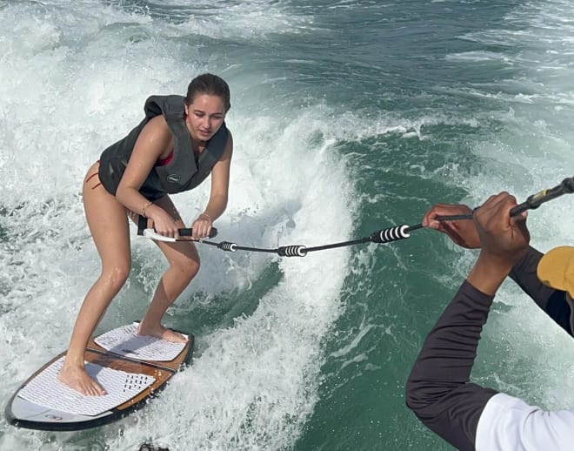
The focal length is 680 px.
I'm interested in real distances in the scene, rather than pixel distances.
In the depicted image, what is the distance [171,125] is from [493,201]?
2.63 meters

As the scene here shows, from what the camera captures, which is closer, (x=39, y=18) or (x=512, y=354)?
(x=512, y=354)

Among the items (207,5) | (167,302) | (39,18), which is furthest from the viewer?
(207,5)

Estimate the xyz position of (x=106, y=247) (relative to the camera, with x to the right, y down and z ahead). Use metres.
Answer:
(-1.09, 0.13, 4.09)

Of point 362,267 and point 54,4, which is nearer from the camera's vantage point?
point 362,267

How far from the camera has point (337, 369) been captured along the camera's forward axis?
4410mm

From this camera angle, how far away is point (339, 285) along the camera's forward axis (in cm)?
504

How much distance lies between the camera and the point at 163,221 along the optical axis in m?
3.84

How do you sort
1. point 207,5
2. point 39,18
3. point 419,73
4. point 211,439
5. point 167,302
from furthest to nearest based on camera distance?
point 207,5 → point 39,18 → point 419,73 → point 167,302 → point 211,439

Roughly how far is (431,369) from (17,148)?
23.7ft

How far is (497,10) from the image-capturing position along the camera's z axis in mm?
12922

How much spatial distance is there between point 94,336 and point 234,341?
1091 mm

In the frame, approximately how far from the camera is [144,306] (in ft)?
17.8

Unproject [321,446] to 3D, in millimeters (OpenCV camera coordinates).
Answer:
(198, 1268, 3910)

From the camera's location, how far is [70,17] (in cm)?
1219

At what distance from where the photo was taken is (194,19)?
12609 millimetres

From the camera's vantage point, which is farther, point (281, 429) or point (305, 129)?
point (305, 129)

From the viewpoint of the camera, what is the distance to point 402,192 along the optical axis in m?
5.90

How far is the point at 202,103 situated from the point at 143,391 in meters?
1.78

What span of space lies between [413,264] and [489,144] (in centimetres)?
210

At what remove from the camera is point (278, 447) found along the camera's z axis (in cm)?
386

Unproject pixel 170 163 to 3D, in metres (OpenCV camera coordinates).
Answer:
(-0.68, -0.36, 3.96)

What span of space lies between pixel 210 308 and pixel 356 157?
6.86 ft
